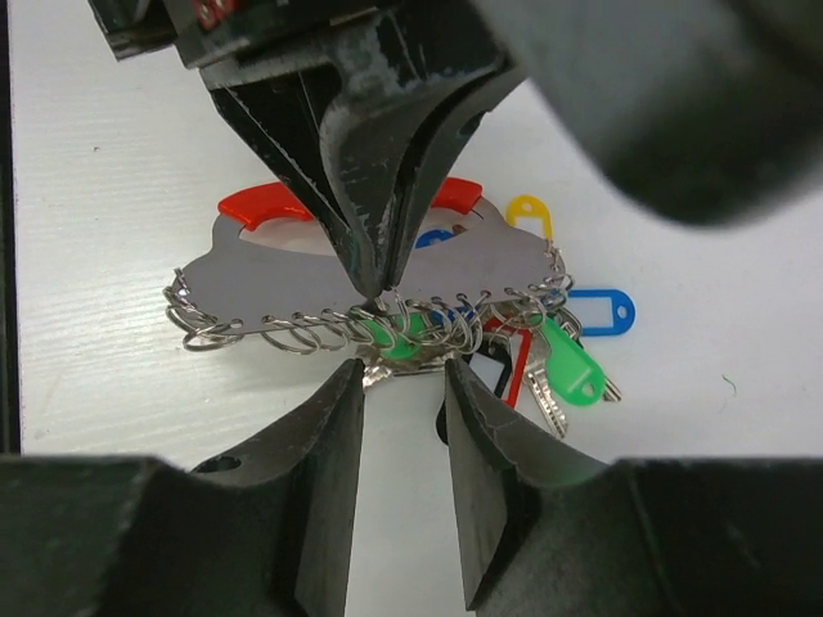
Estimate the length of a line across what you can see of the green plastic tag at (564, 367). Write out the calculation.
Real span ~ 2.2 cm
Edge pixels: (549, 383), (582, 349)
Span in pixels = sqrt((582 - 549)**2 + (383 - 349)**2) = 47 px
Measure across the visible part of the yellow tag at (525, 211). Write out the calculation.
Real span ~ 2.2 cm
Edge pixels: (508, 205), (550, 221)
Span in pixels = sqrt((550 - 508)**2 + (221 - 205)**2) = 45 px
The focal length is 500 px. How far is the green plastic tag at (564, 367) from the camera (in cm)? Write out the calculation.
Depth = focal length * real span / span in pixels = 500 * 2.2 / 47 = 23.4 cm
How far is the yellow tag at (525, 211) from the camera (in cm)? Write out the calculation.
Depth = focal length * real span / span in pixels = 500 * 2.2 / 45 = 24.4 cm
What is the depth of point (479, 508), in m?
0.07
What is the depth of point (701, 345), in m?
0.24
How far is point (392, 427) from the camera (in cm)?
21.1
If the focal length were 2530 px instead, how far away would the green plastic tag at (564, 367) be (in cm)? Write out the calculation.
Depth = focal length * real span / span in pixels = 2530 * 2.2 / 47 = 118.4 cm
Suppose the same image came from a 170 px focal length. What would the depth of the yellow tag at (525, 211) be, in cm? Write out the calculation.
Depth = focal length * real span / span in pixels = 170 * 2.2 / 45 = 8.3 cm
